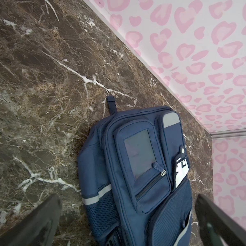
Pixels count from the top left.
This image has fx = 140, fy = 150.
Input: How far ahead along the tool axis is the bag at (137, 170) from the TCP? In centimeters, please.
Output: 15.3
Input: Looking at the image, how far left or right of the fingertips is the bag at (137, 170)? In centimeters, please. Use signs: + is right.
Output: 2.4
